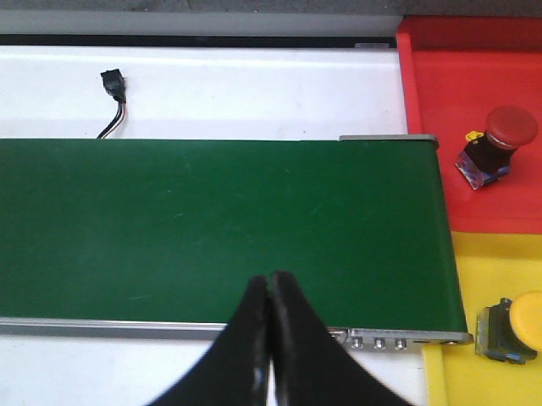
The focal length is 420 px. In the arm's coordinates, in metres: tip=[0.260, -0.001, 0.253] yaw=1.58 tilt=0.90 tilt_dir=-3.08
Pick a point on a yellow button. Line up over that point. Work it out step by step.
Yellow button: pixel (526, 309)
Where the gripper would land: (295, 382)
Offset right in the picture ≈ 0.148 m
Offset up in the picture ≈ 0.040 m
Picture right, in the arm's axes = (cos(yaw), sin(yaw)) = (cos(1.58), sin(1.58)) = (-0.009, 1.000)
Picture up, in the arm's axes = (-sin(yaw), cos(yaw)) = (-1.000, -0.009)
Move = offset right × picture right + offset up × picture up = 0.148 × (-0.009, 1.000) + 0.040 × (-1.000, -0.009) = (-0.041, 0.148) m
Target = tip + move = (0.260, -0.001) + (-0.041, 0.148) = (0.219, 0.147) m
Distance to move = √((-0.041)² + 0.148²) = 0.154 m
Lined up already (within 0.02 m)? 0.154 ≥ 0.02, so no
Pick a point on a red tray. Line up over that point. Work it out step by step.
Red tray: pixel (466, 65)
Where the gripper would land: (295, 382)
Offset right in the picture ≈ 0.198 m
Offset up in the picture ≈ 0.319 m
Picture right, in the arm's axes = (cos(yaw), sin(yaw)) = (cos(1.58), sin(1.58)) = (-0.009, 1.000)
Picture up, in the arm's axes = (-sin(yaw), cos(yaw)) = (-1.000, -0.009)
Move = offset right × picture right + offset up × picture up = 0.198 × (-0.009, 1.000) + 0.319 × (-1.000, -0.009) = (-0.321, 0.195) m
Target = tip + move = (0.260, -0.001) + (-0.321, 0.195) = (-0.061, 0.194) m
Distance to move = √((-0.321)² + 0.195²) = 0.376 m
Lined up already (within 0.02 m)? 0.376 ≥ 0.02, so no
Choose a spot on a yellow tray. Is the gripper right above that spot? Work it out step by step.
Yellow tray: pixel (500, 266)
Where the gripper would land: (295, 382)
Offset right in the picture ≈ 0.175 m
Offset up in the picture ≈ 0.094 m
Picture right, in the arm's axes = (cos(yaw), sin(yaw)) = (cos(1.58), sin(1.58)) = (-0.009, 1.000)
Picture up, in the arm's axes = (-sin(yaw), cos(yaw)) = (-1.000, -0.009)
Move = offset right × picture right + offset up × picture up = 0.175 × (-0.009, 1.000) + 0.094 × (-1.000, -0.009) = (-0.096, 0.174) m
Target = tip + move = (0.260, -0.001) + (-0.096, 0.174) = (0.164, 0.173) m
Distance to move = √((-0.096)² + 0.174²) = 0.199 m
Lined up (within 0.02 m)? 0.199 ≥ 0.02, so no
